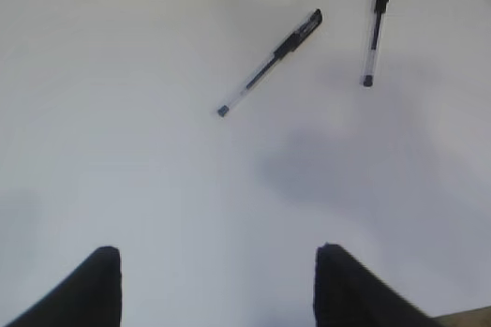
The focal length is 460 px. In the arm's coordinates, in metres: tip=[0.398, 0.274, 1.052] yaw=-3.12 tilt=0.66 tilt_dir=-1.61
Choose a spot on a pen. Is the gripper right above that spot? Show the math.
Pen: pixel (307, 27)
Going straight down, the gripper lands at: (196, 288)
Error right in the picture: about 0.105 m
Error up in the picture: about 0.251 m
Picture right, in the arm's axes = (cos(yaw), sin(yaw)) = (cos(-3.12), sin(-3.12)) = (-1.000, -0.022)
Picture up, in the arm's axes = (-sin(yaw), cos(yaw)) = (0.022, -1.000)
Move = error right * picture right + error up * picture up = 0.105 * (-1.000, -0.022) + 0.251 * (0.022, -1.000) = (-0.099, -0.253) m
Goal = tip + move = (0.398, 0.274) + (-0.099, -0.253) = (0.299, 0.021) m
Distance to move = sqrt((-0.099)^2 + (-0.253)^2) = 0.272 m
Lined up (within 0.02 m)? 0.272 >= 0.02, so no
